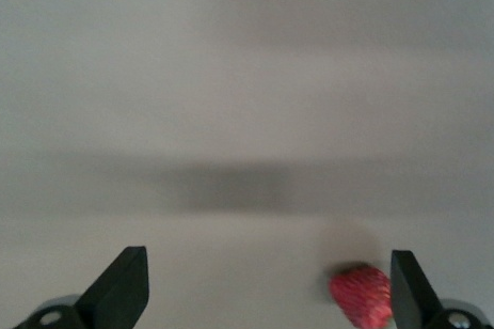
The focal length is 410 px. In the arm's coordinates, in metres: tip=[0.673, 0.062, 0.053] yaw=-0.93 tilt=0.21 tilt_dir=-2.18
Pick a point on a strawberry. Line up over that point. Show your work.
Strawberry: at (360, 288)
Spot straight below the gripper: (271, 188)
Gap right in the picture ~ 0.046 m
Gap up in the picture ~ -0.055 m
Picture right, in the arm's axes = (cos(yaw), sin(yaw)) = (cos(-0.93), sin(-0.93)) = (0.598, -0.802)
Picture up, in the arm's axes = (-sin(yaw), cos(yaw)) = (0.802, 0.598)
Move = gap right * picture right + gap up * picture up = 0.046 * (0.598, -0.802) + (-0.055) * (0.802, 0.598) = (-0.017, -0.070) m
New position = tip + move = (0.673, 0.062) + (-0.017, -0.070) = (0.656, -0.008) m
Length of the move = sqrt((-0.017)**2 + (-0.070)**2) = 0.072 m
Lined up already (within 0.02 m)? 0.072 >= 0.02, so no
